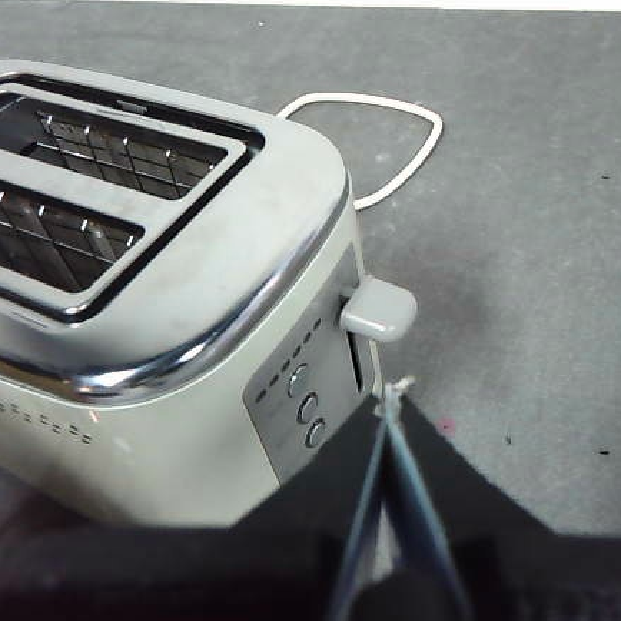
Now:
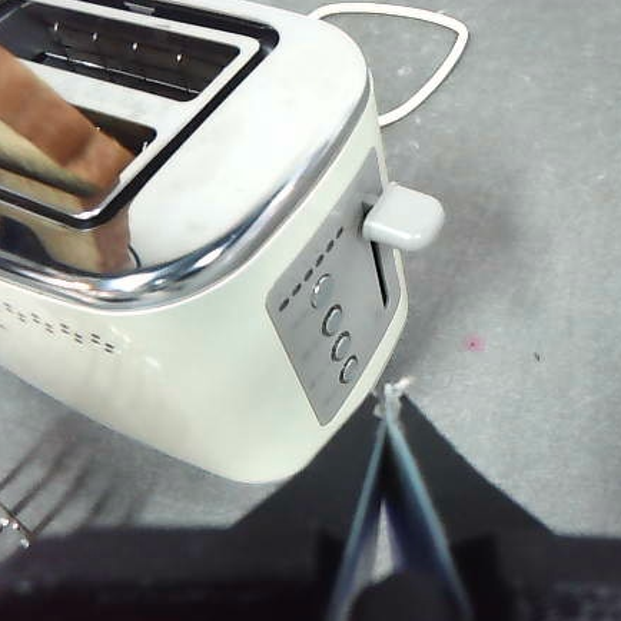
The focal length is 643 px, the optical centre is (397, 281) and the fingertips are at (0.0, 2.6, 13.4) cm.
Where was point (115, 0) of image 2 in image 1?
[108, 99]
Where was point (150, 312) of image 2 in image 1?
[130, 407]
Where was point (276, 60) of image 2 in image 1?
[262, 163]
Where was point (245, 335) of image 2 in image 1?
[221, 427]
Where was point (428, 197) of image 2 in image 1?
[402, 290]
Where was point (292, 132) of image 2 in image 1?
[275, 231]
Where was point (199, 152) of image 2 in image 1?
[185, 250]
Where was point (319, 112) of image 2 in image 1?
[301, 212]
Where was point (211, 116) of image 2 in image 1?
[197, 215]
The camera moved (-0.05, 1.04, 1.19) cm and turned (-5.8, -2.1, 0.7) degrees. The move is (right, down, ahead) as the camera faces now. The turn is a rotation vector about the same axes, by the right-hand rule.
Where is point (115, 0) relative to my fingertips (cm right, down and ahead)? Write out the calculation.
Match in image 1: (108, 99)
Lens distortion: small
Corrected for the turn = (108, 99) rotated by (5.8, 2.1, -0.7) degrees = (124, 33)
Disparity in y = 33 − 0 = 33 px
Pixels from centre = 33 − 281 = -248 px
Depth = (focal length × move down − pixels from centre × move ahead) ÷ disparity = (643 × 1.04 − (-248) × 1.19) ÷ 33 = (668.72 − (-295.12)) ÷ 33 = 963.84 ÷ 33 = 29.2 cm
Right of the camera ≈ -12.7 cm
Down from the camera ≈ -12.6 cm
Offset = (right, down, depth) − fingertips = (-12.7, -12.6, 29.2) − (0.0, 2.6, 13.4) = (-12.7, -15.2, 15.8) cm
Between the fingers? no
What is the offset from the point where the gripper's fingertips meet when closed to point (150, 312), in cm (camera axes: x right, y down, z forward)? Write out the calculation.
Match in image 1: (130, 407)
Lens distortion: small
Corrected for the turn = (130, 407) rotated by (5.8, 2.1, -0.7) degrees = (162, 342)
Disparity in y = 342 − 312 = 30 px
Pixels from centre = 342 − 281 = 61 px
Depth = (focal length × move down − pixels from centre × move ahead) ÷ disparity = (643 × 1.04 − 61 × 1.19) ÷ 30 = (668.72 − 72.59) ÷ 30 = 596.13 ÷ 30 = 19.9 cm
Right of the camera = (x − centre x) × depth ÷ focal length = (150 − 397) × 19.9 ÷ 643 = -7.6 cm
Down from the camera = (y − centre y) × depth ÷ focal length = (312 − 281) × 19.9 ÷ 643 = 1.0 cm
Offset = (right, down, depth) − fingertips = (-7.6, 1.0, 19.9) − (0.0, 2.6, 13.4) = (-7.6, -1.6, 6.5) cm
Between the fingers? no
